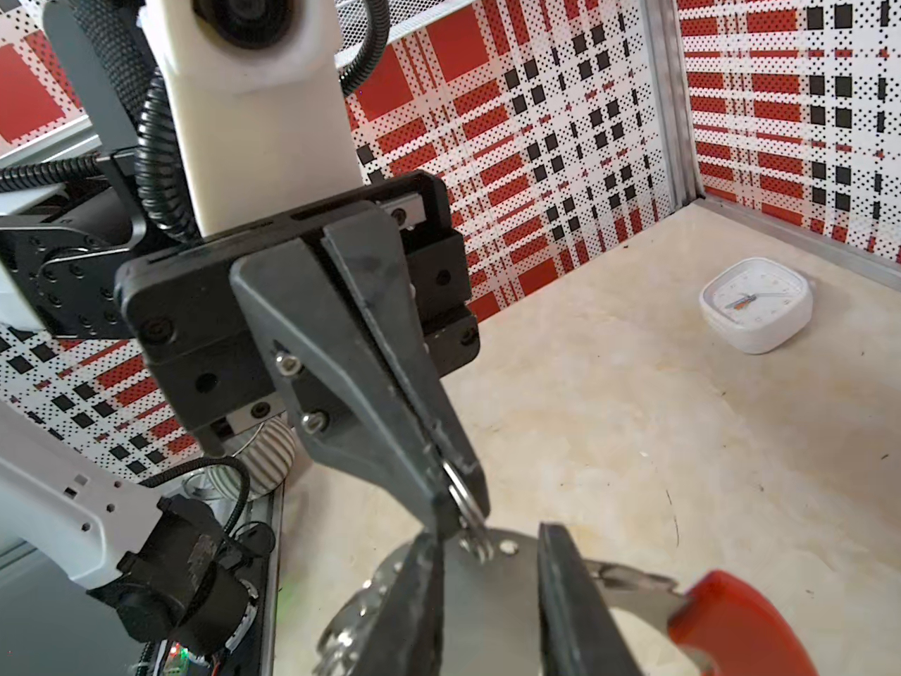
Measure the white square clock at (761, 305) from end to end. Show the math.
Physical size ~ 9.6 cm
Endpoints: (732, 266), (787, 341)
Apparent size = sqrt((787 - 732)**2 + (341 - 266)**2) = 93 px
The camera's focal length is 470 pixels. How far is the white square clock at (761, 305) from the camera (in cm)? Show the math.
Depth = focal length * physical size / apparent size = 470 * 9.6 / 93 = 48.5 cm
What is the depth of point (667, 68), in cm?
71.0
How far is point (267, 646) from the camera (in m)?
0.442
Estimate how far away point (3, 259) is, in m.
0.204
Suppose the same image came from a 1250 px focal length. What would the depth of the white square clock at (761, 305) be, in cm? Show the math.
Depth = focal length * physical size / apparent size = 1250 * 9.6 / 93 = 129.0 cm
